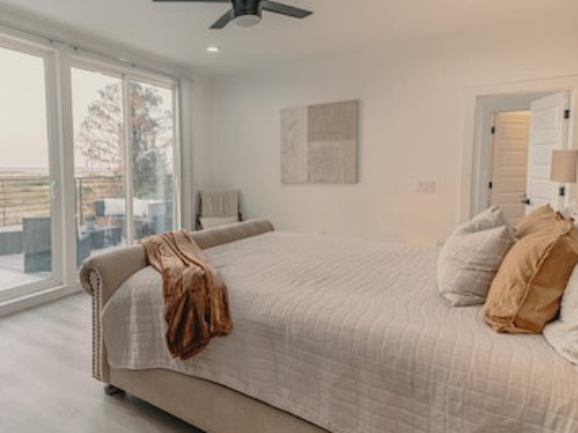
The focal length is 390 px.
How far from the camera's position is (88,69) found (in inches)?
146

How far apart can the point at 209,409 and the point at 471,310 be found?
46.8 inches

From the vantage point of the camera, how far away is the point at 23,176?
3191 millimetres

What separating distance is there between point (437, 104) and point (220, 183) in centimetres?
289

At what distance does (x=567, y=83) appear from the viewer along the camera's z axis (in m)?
3.99

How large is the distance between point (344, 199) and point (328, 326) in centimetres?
342

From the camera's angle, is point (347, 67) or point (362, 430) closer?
point (362, 430)

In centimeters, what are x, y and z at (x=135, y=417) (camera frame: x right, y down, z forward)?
(-81, 104, 197)

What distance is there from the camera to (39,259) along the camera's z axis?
11.2 feet

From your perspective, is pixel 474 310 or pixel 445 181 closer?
pixel 474 310

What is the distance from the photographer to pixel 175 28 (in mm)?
3497

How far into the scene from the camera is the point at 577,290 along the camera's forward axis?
146cm

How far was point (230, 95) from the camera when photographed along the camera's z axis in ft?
17.7

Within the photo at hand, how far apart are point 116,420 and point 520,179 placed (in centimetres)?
516

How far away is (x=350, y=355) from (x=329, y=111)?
3.75 metres

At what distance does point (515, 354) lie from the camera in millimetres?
1383

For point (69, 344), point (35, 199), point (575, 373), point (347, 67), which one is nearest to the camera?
point (575, 373)

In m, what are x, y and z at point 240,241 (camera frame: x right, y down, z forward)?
(-0.40, 0.19, 2.95)

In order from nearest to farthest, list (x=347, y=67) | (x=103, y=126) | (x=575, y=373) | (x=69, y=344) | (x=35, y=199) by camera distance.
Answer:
(x=575, y=373)
(x=69, y=344)
(x=35, y=199)
(x=103, y=126)
(x=347, y=67)

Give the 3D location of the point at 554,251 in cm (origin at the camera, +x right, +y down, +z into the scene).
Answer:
(87, 11, 155)

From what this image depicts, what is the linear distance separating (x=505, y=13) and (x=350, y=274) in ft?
10.2

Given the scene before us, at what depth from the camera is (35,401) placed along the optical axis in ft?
6.49

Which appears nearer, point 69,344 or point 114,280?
point 114,280
